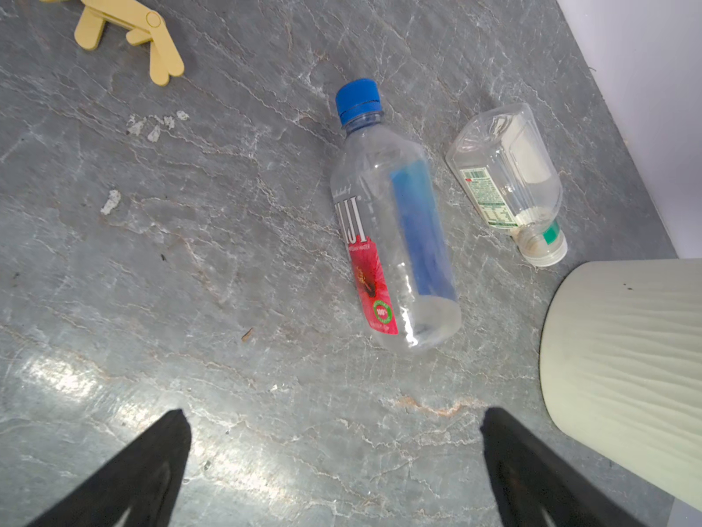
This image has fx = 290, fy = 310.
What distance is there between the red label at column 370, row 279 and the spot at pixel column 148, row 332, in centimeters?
15.0 cm
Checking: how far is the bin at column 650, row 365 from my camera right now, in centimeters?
29.1 cm
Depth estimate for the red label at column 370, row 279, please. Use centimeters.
20.7 cm
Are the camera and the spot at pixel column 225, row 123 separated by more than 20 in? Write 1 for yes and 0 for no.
0
